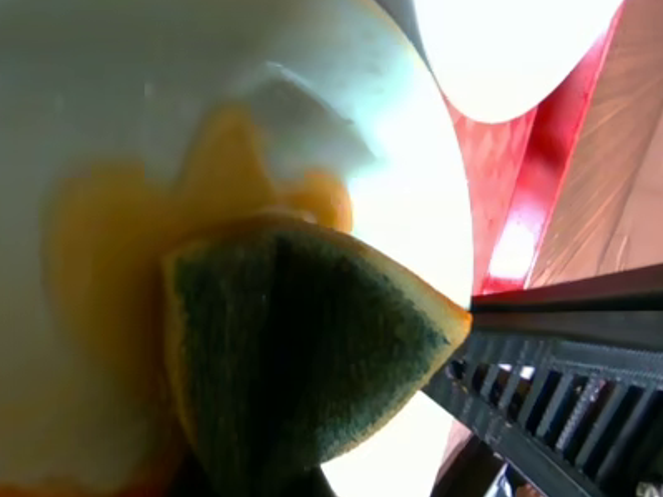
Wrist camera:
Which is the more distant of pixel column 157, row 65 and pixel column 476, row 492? Pixel column 476, row 492.
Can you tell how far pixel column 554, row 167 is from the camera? Approx. 23.4 cm.
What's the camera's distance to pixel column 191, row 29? Approx. 7.1 cm.
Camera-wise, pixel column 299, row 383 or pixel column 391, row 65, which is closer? Pixel column 299, row 383.
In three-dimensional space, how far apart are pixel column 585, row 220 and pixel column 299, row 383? Approx. 40.5 cm.
